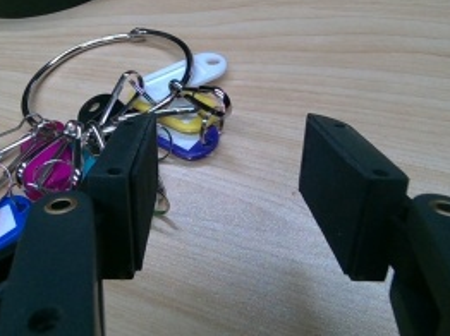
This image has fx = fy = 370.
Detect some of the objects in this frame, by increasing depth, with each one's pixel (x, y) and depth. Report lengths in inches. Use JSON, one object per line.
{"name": "purple key tag", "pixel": [52, 170], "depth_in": 5.9}
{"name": "blue key tag", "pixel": [186, 146], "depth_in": 6.1}
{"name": "yellow key tag", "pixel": [191, 122], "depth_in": 6.3}
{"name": "white key tag", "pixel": [206, 67], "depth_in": 7.2}

